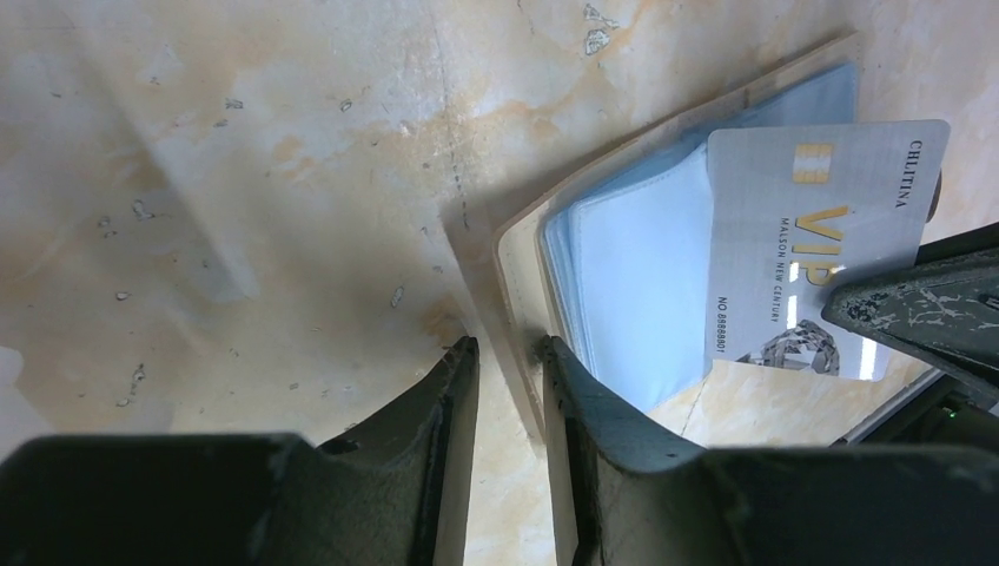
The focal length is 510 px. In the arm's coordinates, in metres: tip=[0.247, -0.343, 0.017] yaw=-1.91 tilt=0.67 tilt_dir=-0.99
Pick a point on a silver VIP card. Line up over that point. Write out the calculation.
Silver VIP card: pixel (824, 189)
Spot straight below the gripper: (496, 337)
Gap right in the image ≈ 0.080 m
Gap up in the image ≈ 0.046 m
Image right, in the arm's axes = (cos(yaw), sin(yaw)) = (cos(-1.91), sin(-1.91)) = (-0.333, -0.943)
Image up, in the arm's axes = (-sin(yaw), cos(yaw)) = (0.943, -0.333)
Move = gap right × image right + gap up × image up = 0.080 × (-0.333, -0.943) + 0.046 × (0.943, -0.333) = (0.017, -0.091) m
New position = tip + move = (0.247, -0.343) + (0.017, -0.091) = (0.264, -0.434) m
Length of the move = √(0.017² + (-0.091)²) = 0.093 m
Lined up already (within 0.02 m)? 0.093 ≥ 0.02, so no
